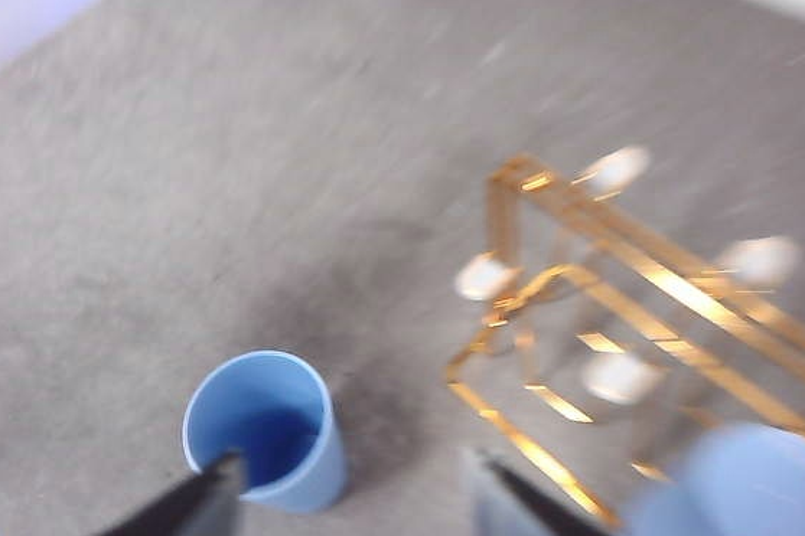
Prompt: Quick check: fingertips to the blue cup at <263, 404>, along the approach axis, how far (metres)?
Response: 0.254 metres

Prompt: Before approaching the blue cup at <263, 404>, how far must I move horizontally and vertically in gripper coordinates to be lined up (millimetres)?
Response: left: 65 millimetres and down: 114 millimetres

